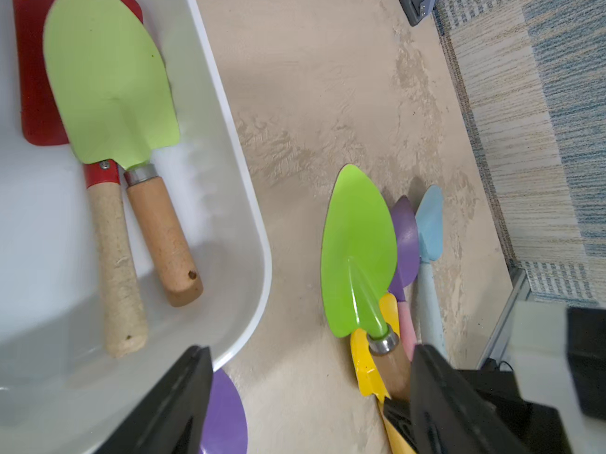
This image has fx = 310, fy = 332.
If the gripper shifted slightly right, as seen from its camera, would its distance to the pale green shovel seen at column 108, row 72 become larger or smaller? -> Larger.
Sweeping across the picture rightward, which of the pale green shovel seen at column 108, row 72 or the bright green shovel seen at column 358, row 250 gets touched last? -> The bright green shovel.
